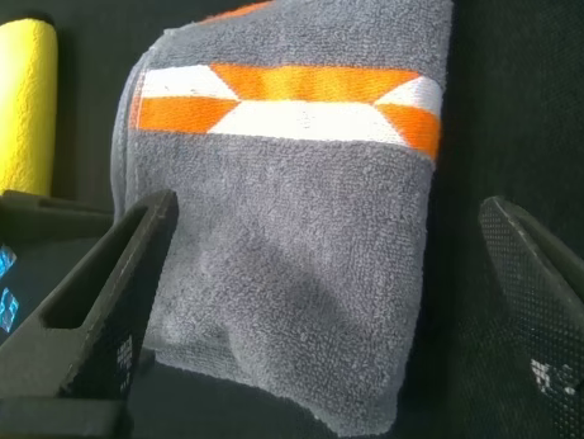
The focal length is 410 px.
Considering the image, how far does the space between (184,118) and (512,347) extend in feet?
0.558

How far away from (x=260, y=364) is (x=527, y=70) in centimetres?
16.5

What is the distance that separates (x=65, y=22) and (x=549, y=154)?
0.341m

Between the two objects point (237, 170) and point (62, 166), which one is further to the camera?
point (62, 166)

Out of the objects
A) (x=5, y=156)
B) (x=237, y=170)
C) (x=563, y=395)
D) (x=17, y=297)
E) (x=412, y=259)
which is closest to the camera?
(x=563, y=395)

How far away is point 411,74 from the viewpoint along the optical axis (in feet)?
0.535

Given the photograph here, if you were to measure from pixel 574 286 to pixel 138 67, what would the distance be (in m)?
0.202

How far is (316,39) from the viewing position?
0.577 ft

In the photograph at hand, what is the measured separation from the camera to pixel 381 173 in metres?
0.157

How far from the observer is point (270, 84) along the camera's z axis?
0.179 meters

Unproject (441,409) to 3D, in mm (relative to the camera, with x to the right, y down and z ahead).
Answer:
(61, 77, 166)

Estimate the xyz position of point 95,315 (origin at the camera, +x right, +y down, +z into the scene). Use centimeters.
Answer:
(-3.5, 1.7, 7.4)

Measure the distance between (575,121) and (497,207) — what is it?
0.086 metres

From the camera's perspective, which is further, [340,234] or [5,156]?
[5,156]

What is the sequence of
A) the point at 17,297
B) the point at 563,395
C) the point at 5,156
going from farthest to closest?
the point at 17,297
the point at 5,156
the point at 563,395

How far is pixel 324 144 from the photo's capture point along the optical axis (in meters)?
0.167

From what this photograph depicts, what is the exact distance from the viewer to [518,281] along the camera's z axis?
103mm

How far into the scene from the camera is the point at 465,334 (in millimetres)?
167

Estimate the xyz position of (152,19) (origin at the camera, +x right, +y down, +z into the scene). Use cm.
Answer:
(-9.4, -13.4, 27.7)

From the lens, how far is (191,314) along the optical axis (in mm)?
167

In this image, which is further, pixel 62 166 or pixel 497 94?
pixel 62 166

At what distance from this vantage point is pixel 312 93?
172mm

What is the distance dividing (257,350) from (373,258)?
5.4cm
